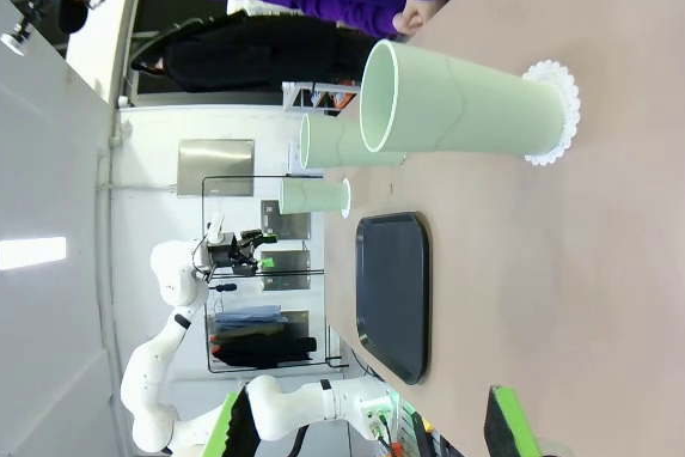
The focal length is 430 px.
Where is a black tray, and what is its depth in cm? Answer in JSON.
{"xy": [391, 242], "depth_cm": 73.2}
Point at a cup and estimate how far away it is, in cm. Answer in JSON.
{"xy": [426, 99], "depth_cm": 27.8}
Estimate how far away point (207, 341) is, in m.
4.245
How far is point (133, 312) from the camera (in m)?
4.091
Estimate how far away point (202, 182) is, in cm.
420.4
